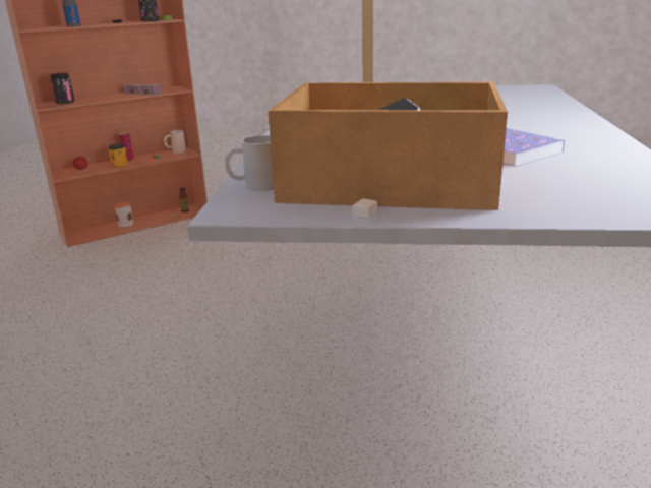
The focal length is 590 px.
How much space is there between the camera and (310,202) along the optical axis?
3.533 feet

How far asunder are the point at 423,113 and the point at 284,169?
0.26m

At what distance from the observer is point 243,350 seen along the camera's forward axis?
1.93 metres

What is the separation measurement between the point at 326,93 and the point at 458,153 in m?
0.40

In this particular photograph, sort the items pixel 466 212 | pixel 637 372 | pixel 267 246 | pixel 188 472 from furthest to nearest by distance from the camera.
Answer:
pixel 267 246 → pixel 637 372 → pixel 188 472 → pixel 466 212

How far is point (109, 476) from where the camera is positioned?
144.8 cm

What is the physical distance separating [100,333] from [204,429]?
672 mm

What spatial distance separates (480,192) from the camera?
1.01 meters

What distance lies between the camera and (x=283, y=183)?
1.07 meters

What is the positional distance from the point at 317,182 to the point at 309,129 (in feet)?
0.32

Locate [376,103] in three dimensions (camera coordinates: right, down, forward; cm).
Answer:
(11.0, -30.3, 126.9)

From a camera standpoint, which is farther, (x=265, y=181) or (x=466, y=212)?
(x=265, y=181)

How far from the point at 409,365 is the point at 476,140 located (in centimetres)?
100.5

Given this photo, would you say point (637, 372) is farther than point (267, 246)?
No

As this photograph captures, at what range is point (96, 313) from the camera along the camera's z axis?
7.135 ft

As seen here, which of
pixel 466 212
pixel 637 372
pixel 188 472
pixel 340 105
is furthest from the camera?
pixel 637 372

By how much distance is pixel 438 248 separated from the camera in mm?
2594

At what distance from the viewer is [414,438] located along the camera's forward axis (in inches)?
60.30

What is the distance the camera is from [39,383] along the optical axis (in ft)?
5.90

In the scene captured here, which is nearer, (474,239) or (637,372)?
(474,239)

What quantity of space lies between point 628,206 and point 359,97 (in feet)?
1.88

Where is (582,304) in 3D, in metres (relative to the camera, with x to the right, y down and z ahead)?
(0.922, 0.217, 2.119)

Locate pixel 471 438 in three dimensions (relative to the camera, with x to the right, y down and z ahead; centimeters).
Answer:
(37.7, 50.3, 152.5)
